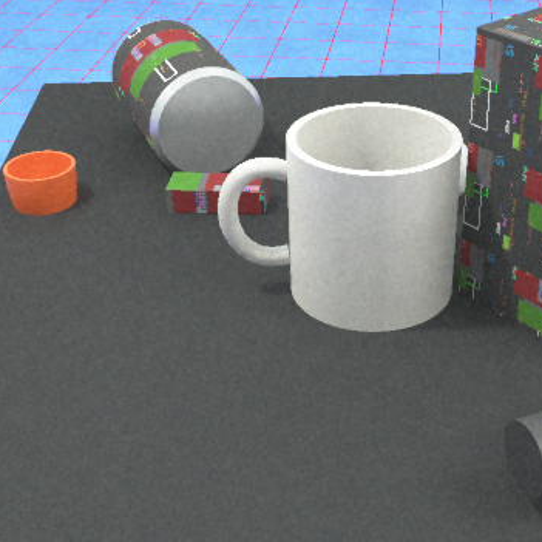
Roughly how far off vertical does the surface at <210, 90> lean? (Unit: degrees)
0 deg.

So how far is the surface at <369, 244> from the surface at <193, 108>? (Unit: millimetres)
194 millimeters.

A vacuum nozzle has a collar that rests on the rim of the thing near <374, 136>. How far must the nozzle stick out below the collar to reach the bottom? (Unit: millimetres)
82 millimeters.

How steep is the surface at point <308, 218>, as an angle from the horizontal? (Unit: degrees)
90 deg.

